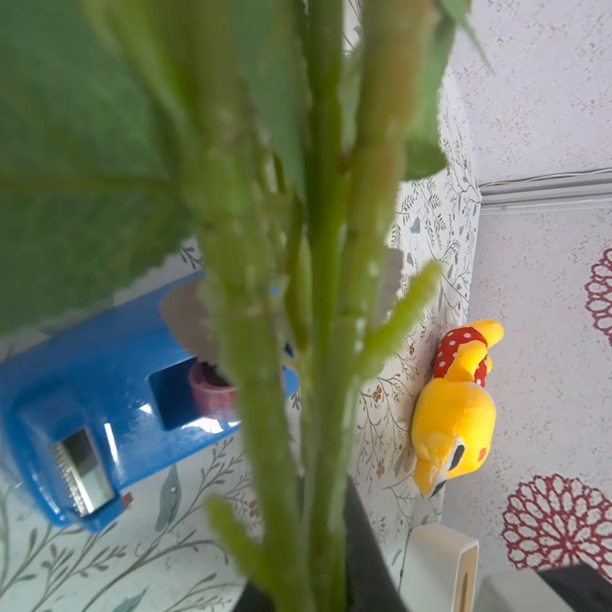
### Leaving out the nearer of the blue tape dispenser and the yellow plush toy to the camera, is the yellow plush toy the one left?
Yes.

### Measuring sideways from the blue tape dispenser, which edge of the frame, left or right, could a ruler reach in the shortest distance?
Left.

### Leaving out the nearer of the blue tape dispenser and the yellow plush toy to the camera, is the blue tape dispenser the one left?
No.

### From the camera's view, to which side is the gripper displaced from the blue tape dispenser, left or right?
Right.

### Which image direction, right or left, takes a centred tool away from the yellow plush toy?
Left.

